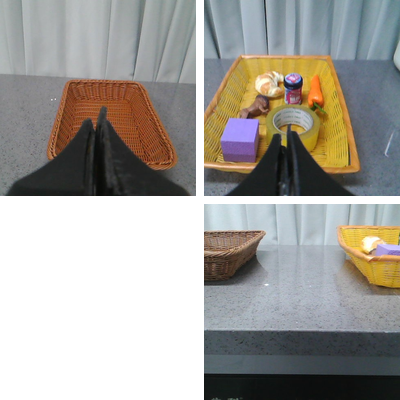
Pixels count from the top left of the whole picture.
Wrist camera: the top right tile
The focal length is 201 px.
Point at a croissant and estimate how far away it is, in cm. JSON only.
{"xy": [269, 84], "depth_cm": 53.7}
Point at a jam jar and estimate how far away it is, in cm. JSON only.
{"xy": [293, 88], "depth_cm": 48.5}
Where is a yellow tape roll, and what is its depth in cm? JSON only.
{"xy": [293, 124], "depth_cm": 47.0}
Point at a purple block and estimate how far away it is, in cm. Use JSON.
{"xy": [240, 140], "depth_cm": 35.5}
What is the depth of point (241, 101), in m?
0.540
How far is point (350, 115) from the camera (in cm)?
50.9
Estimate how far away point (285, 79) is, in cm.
49.0
